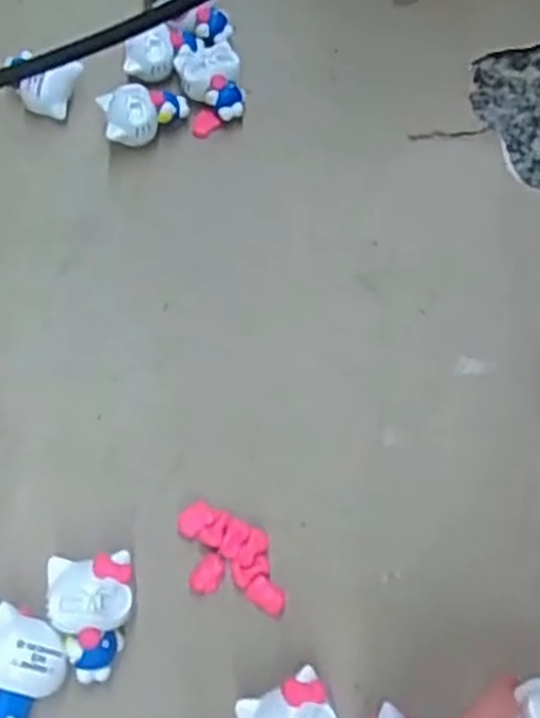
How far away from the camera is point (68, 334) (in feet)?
1.023

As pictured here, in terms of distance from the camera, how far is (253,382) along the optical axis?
11.82 inches

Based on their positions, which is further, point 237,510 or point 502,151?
point 502,151

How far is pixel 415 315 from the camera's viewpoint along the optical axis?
12.12 inches

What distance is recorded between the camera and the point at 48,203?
1.101 ft

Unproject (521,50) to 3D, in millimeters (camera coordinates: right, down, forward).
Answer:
(106, -131, 355)

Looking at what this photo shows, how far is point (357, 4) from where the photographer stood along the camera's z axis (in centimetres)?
37.1

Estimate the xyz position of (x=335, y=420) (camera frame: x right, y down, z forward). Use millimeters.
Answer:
(22, 21, 293)

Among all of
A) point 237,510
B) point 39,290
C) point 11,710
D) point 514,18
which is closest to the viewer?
point 11,710

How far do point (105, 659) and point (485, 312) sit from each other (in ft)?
0.561

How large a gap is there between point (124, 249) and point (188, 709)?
164mm

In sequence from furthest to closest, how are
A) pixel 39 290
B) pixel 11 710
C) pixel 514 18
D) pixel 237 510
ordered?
pixel 514 18 > pixel 39 290 > pixel 237 510 > pixel 11 710

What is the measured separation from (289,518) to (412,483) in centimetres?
4.2

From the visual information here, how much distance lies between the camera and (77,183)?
1.115 feet

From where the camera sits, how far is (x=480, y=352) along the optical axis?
0.299 m

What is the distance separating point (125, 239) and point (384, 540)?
14.9cm

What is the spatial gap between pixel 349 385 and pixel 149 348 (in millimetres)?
73

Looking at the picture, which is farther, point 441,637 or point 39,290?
point 39,290

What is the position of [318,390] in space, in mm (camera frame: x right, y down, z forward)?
(17, 11, 298)

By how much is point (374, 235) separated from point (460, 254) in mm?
33

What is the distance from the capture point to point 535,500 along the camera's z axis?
276 mm

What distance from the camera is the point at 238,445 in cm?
29.0
